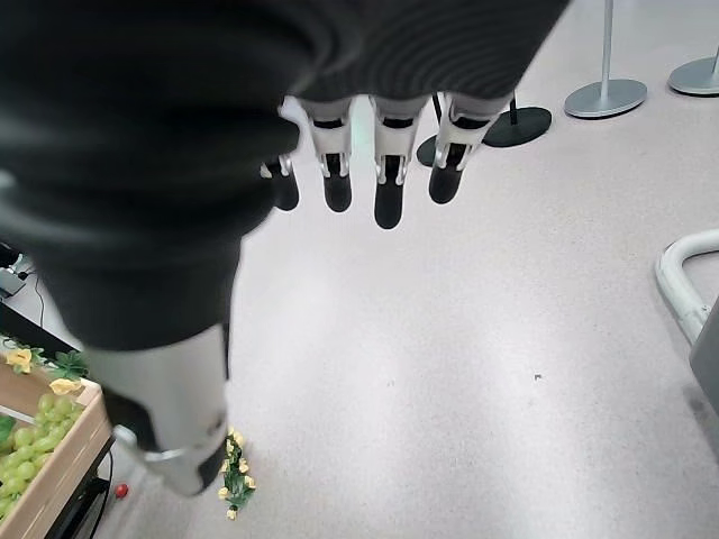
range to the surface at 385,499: 27.0 inches.
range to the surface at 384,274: 41.6 inches.
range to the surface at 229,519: 29.2 inches.
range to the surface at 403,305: 38.0 inches.
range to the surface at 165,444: 2.5 inches.
